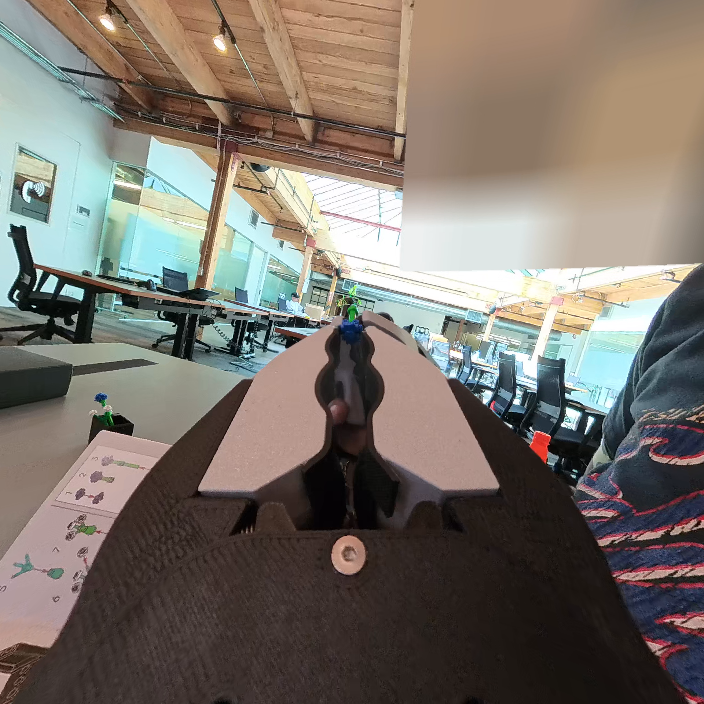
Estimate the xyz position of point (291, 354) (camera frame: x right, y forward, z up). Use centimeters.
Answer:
(-2.2, 10.7, -0.1)

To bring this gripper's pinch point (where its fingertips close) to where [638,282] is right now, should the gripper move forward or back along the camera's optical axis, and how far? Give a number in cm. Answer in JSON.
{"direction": "forward", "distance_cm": 478.3}

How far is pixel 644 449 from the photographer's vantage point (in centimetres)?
15.1

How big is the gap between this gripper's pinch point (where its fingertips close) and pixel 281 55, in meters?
3.964

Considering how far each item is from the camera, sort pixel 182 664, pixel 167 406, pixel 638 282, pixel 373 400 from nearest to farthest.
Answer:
pixel 182 664, pixel 373 400, pixel 167 406, pixel 638 282

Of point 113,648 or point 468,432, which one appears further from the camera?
point 468,432

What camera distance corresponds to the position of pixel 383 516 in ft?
0.478

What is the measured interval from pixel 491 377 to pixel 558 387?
2.560m

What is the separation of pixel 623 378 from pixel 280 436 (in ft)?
21.018

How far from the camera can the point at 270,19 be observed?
8.347 feet

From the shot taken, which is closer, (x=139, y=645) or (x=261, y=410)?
(x=139, y=645)

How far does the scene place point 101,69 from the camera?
375.9 centimetres

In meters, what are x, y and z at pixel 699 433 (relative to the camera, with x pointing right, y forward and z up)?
(0.157, 0.133, -0.037)

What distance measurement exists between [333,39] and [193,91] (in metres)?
2.285

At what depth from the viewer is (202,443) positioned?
74mm

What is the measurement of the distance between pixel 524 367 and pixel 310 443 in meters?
5.289

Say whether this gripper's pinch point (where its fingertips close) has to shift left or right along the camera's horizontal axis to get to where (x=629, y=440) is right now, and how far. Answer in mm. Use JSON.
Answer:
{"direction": "right", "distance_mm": 161}

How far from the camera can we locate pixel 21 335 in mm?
2832

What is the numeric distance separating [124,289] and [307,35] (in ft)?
9.617

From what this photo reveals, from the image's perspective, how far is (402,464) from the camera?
68 millimetres

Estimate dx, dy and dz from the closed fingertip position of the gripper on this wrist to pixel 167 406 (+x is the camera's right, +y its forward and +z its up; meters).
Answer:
(-0.289, 0.320, -0.094)

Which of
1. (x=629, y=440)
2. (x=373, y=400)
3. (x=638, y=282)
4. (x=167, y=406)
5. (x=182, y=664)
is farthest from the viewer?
(x=638, y=282)

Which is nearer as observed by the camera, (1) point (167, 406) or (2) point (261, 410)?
(2) point (261, 410)

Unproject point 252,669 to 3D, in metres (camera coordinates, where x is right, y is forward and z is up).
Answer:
(-0.013, 0.038, -0.041)

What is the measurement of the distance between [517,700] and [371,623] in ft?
0.062

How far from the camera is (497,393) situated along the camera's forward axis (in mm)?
3325

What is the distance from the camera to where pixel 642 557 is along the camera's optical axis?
4.76 inches
